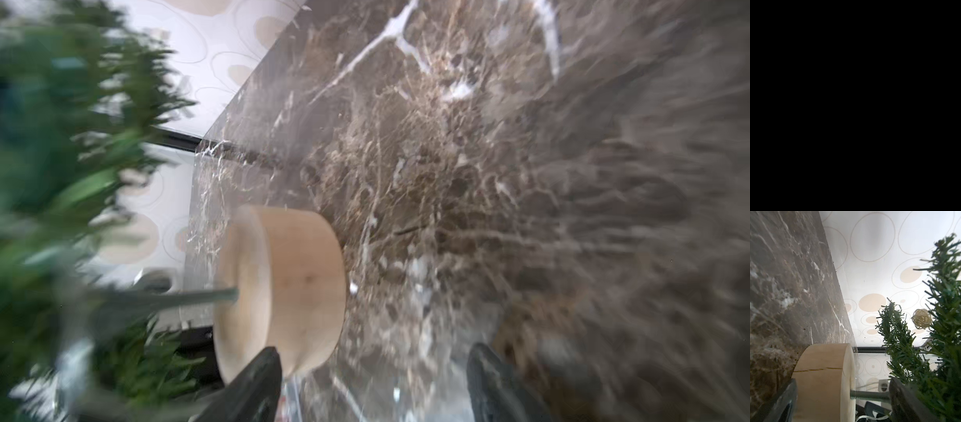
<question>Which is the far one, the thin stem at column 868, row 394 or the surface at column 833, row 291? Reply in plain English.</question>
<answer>It would be the surface at column 833, row 291.</answer>
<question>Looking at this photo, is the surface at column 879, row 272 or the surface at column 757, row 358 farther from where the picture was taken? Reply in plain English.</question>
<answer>The surface at column 879, row 272, it's more distant.</answer>
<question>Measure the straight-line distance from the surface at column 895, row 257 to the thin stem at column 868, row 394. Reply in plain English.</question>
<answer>approx 309 mm</answer>
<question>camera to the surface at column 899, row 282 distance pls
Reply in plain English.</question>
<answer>It's about 394 mm away.</answer>
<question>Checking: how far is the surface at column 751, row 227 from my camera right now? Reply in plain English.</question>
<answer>It's about 71 mm away.</answer>
